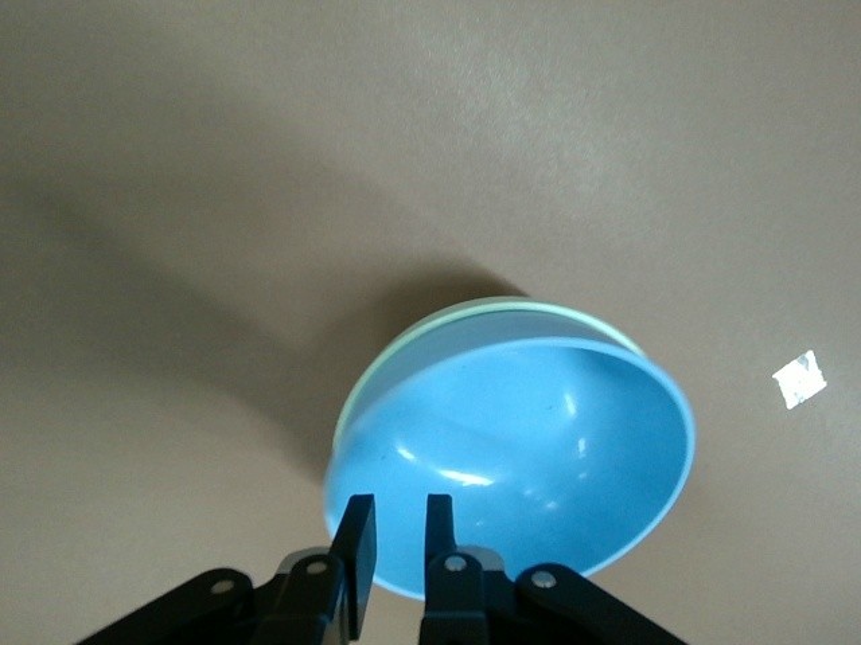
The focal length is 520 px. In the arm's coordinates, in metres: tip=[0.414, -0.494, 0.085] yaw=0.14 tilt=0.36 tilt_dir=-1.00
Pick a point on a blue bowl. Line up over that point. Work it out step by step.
Blue bowl: at (515, 406)
Going straight down, the gripper lands at: (386, 420)
Gap right in the image ≈ 0.056 m
Gap up in the image ≈ -0.001 m
Image right, in the arm's axes = (cos(yaw), sin(yaw)) = (cos(0.14), sin(0.14)) = (0.990, 0.140)
Image up, in the arm's axes = (-sin(yaw), cos(yaw)) = (-0.140, 0.990)
Move = gap right × image right + gap up × image up = 0.056 × (0.990, 0.140) + (-0.001) × (-0.140, 0.990) = (0.056, 0.007) m
New position = tip + move = (0.414, -0.494) + (0.056, 0.007) = (0.470, -0.487) m
Distance to move = √(0.056² + 0.007²) = 0.056 m
Lined up already (within 0.02 m)? 0.056 ≥ 0.02, so no
